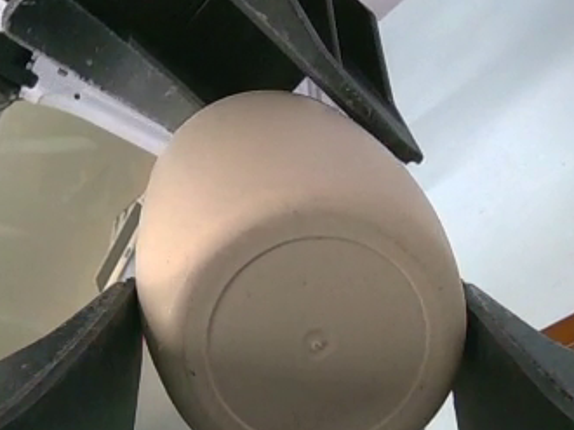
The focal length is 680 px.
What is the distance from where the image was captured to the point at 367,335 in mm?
114

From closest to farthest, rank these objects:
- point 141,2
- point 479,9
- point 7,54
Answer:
point 141,2 → point 7,54 → point 479,9

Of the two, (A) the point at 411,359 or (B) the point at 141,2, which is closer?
(A) the point at 411,359

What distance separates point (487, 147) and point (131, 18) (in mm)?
453

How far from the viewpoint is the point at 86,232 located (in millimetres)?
1821

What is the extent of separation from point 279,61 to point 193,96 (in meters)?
0.042

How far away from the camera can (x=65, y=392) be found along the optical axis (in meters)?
0.091

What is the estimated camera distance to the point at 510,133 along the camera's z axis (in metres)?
0.598

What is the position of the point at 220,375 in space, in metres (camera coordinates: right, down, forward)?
(-0.011, 0.027, 0.113)

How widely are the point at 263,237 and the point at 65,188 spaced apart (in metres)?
1.710

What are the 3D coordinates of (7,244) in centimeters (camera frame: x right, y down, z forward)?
(-73.8, 7.9, 181.2)

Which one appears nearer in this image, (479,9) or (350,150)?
(350,150)

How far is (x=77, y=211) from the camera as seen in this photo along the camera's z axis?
1776 millimetres

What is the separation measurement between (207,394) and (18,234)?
181.8cm

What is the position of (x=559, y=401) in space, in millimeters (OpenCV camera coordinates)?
(33, 22, 81)

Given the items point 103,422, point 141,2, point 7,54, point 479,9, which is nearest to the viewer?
point 103,422

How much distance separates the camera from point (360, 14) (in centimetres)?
24.8

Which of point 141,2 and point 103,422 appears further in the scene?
point 141,2

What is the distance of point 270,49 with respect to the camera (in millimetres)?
241

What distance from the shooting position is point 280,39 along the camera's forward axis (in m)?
0.198

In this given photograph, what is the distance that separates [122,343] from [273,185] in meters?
0.039

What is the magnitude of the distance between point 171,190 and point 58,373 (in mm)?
49

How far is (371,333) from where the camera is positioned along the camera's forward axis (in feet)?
0.373
